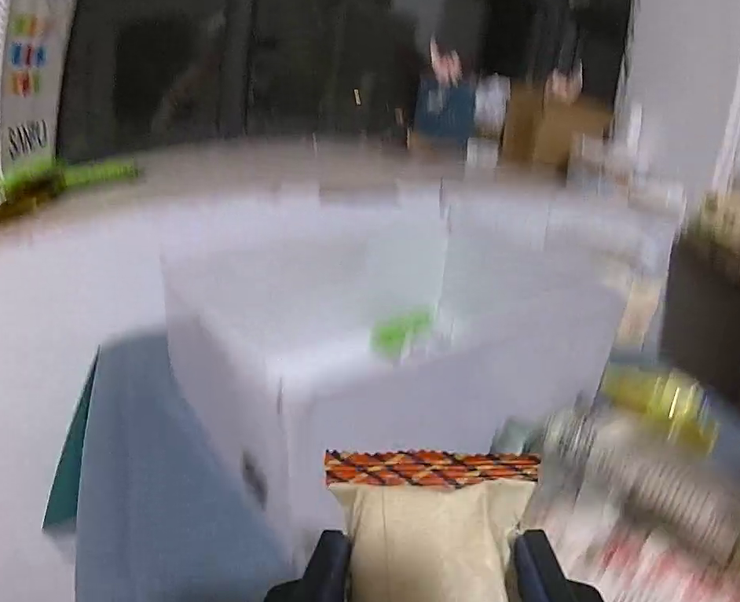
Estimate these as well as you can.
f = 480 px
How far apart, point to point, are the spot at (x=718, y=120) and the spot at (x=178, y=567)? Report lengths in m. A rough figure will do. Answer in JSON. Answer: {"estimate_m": 0.98}
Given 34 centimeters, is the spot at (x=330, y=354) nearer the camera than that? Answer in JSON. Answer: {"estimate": false}
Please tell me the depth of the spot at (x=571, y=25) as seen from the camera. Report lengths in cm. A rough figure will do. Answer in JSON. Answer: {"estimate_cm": 101}
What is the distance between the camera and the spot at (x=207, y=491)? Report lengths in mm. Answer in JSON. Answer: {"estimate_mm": 276}
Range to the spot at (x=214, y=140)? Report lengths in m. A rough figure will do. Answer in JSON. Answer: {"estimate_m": 0.94}
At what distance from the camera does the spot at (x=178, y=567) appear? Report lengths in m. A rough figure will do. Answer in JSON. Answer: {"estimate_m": 0.22}
